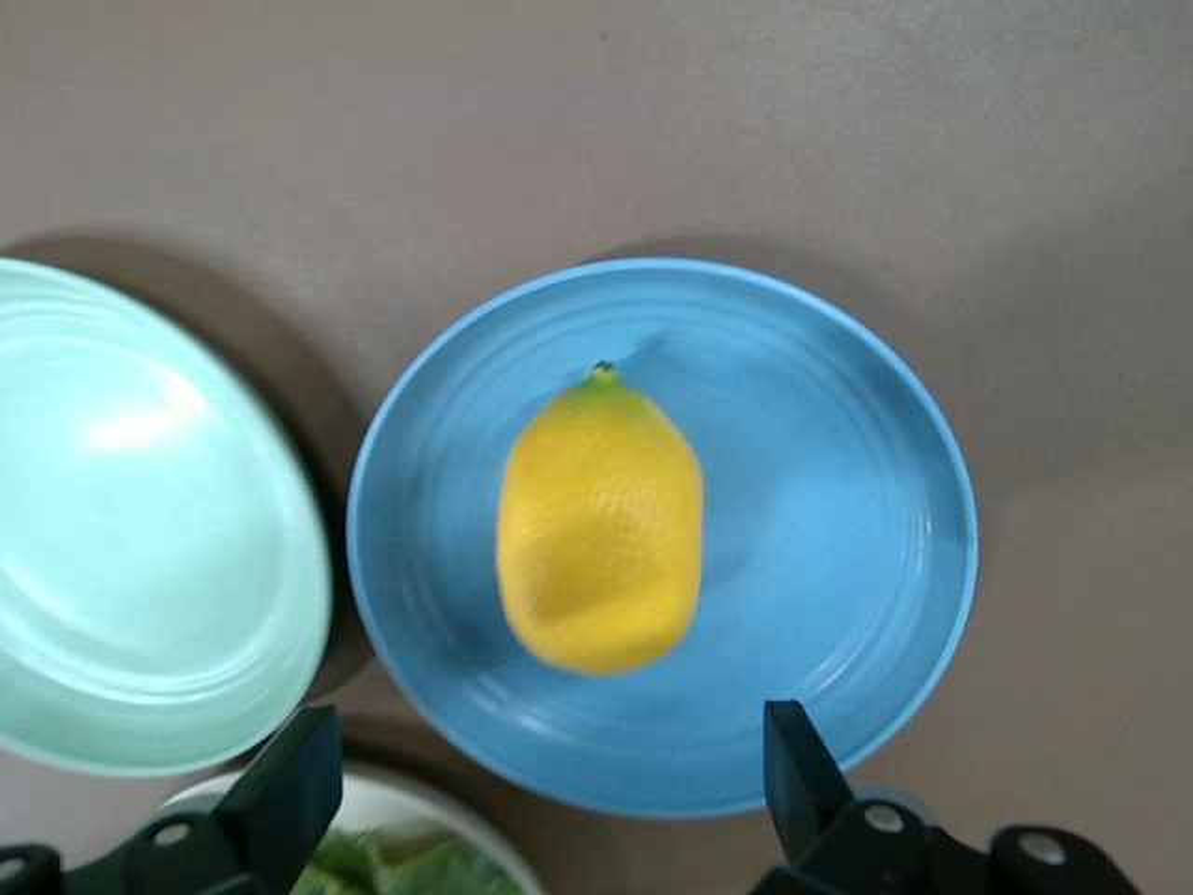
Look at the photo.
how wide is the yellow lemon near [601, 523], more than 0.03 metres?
yes
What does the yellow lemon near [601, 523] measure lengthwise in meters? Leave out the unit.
0.090
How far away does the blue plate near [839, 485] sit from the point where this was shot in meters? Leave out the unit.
0.226
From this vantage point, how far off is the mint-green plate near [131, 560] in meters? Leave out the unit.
0.270
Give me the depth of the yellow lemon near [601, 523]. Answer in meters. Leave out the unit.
0.190
